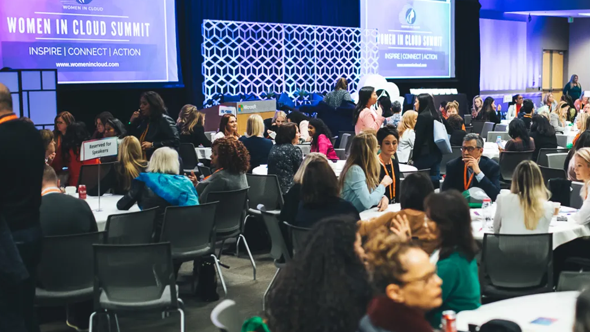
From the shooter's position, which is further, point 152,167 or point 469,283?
point 152,167

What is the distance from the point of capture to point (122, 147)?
576cm

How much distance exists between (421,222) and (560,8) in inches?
791

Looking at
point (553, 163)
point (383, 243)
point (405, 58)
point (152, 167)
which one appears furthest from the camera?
point (405, 58)

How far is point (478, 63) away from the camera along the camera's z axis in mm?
20782

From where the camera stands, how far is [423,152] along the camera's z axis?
313 inches

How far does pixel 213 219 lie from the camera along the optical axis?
5.16 m

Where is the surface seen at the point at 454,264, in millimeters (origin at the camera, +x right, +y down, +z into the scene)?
(699, 429, 3087)

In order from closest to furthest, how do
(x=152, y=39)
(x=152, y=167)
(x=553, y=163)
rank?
(x=152, y=167), (x=553, y=163), (x=152, y=39)

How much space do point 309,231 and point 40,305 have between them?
2.50 metres

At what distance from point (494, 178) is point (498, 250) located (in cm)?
189

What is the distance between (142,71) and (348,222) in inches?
402

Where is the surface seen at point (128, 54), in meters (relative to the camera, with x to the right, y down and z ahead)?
(-2.75, -1.84, 11.69)

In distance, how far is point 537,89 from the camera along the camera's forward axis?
82.6 feet

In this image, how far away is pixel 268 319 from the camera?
7.78 ft

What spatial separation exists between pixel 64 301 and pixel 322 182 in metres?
1.69

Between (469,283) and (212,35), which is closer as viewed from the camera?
(469,283)

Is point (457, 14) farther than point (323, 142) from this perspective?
Yes

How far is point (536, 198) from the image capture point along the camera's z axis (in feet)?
15.1

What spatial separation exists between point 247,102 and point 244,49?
7.06 feet

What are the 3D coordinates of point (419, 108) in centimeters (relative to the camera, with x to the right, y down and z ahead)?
(150, -69, 851)

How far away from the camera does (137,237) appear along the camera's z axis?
480cm

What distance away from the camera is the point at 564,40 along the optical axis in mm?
26003
